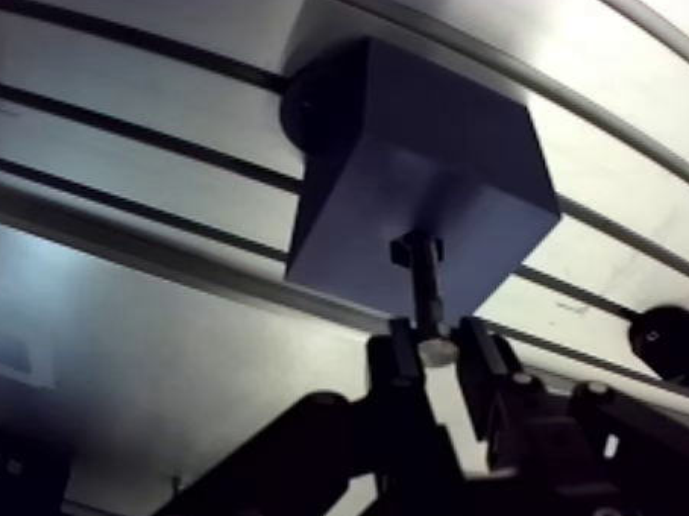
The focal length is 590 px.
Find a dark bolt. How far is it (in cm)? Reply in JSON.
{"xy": [422, 284], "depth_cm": 18.8}
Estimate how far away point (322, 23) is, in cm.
21.1
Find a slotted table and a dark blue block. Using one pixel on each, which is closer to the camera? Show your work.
Slotted table: at (117, 319), depth ~ 35.1 cm
Dark blue block: at (428, 166), depth ~ 17.5 cm
Comparison: 17.5 < 35.1
Closer: dark blue block
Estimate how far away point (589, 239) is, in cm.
28.3
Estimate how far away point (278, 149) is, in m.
0.26
